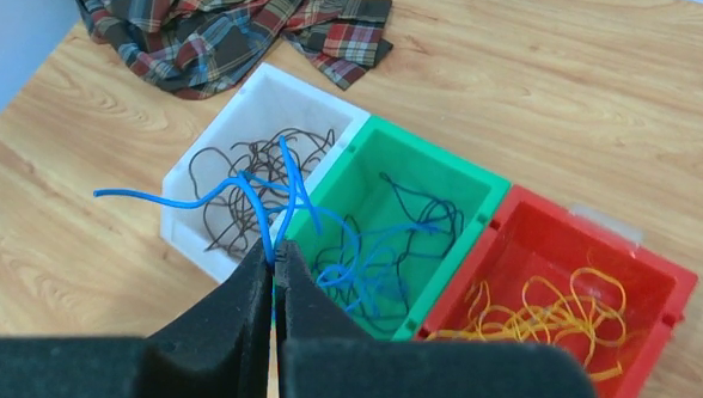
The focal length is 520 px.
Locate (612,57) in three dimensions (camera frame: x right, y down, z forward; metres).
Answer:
(0.238, -0.130, 0.491)

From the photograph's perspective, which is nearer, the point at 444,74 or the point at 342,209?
the point at 342,209

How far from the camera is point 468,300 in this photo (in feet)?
1.279

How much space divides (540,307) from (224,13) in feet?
1.455

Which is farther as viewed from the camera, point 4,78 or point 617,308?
point 4,78

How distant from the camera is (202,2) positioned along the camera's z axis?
1.881 ft

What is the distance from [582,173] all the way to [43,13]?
685mm

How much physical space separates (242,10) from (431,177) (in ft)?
1.012

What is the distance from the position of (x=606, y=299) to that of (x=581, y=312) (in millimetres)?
21

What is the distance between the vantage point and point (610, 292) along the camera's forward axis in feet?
1.294

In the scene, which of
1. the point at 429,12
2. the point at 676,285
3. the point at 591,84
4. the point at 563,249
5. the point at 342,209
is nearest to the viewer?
the point at 676,285

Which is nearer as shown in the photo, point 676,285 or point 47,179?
point 676,285

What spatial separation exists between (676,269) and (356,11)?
37.9cm

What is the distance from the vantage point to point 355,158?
0.407 metres

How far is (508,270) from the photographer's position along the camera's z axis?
0.422m

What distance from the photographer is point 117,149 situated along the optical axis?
1.810 feet

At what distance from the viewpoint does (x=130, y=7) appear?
1.883ft

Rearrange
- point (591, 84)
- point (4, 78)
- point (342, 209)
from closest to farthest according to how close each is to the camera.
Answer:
point (342, 209), point (591, 84), point (4, 78)

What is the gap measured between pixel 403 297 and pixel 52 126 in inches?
18.32

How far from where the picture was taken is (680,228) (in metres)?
0.419

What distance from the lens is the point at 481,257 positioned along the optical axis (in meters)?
0.355

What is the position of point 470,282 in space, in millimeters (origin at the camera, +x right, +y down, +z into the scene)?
(79, 56, 359)

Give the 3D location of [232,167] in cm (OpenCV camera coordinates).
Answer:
(-11.1, -2.9, 46.9)
